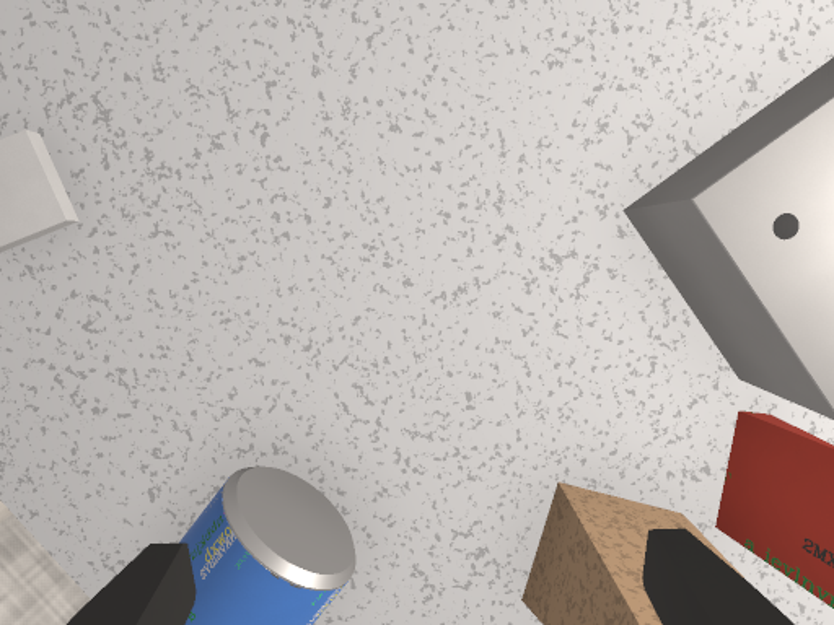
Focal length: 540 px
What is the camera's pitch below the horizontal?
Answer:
83°
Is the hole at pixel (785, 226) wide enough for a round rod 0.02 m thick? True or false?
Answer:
False
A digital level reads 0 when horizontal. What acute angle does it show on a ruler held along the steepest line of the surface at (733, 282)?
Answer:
90°
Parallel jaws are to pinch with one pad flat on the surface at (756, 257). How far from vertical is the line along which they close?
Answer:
0°
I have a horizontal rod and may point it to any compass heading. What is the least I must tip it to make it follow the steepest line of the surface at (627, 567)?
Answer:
90°
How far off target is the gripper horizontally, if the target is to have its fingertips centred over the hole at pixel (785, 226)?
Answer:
0.15 m
